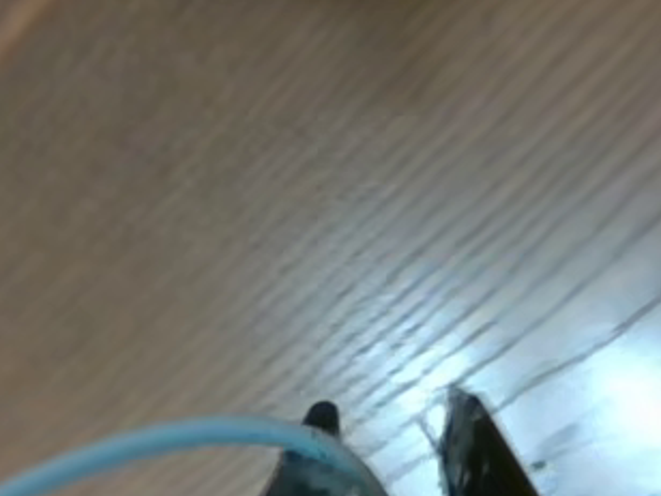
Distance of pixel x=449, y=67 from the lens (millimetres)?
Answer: 173 millimetres.
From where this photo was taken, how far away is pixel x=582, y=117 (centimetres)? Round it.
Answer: 17 centimetres.
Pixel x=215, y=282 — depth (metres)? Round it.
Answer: 0.20 metres.
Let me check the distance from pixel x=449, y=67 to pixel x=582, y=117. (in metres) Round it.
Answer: 0.04 metres.
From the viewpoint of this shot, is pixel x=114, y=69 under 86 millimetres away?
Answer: No.
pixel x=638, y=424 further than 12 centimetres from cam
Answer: Yes.
